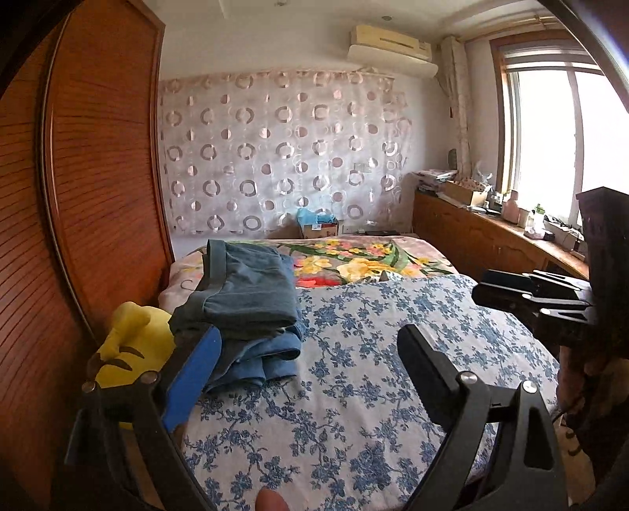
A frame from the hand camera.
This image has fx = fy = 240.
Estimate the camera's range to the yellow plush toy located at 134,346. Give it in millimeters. The depth of the yellow plush toy located at 134,346 is 425 millimeters.
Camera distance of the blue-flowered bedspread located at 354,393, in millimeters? The estimated depth of the blue-flowered bedspread located at 354,393 from the camera is 299 millimeters.
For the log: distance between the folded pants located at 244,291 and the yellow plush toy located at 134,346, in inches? Measured in 3D, the distance from the folded pants located at 244,291 to the yellow plush toy located at 134,346 is 14.2 inches.
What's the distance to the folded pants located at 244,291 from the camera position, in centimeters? The folded pants located at 244,291 sits 31.4 centimeters from the camera.
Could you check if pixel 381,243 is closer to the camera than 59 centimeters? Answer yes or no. No.
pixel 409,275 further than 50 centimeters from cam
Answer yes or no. Yes.
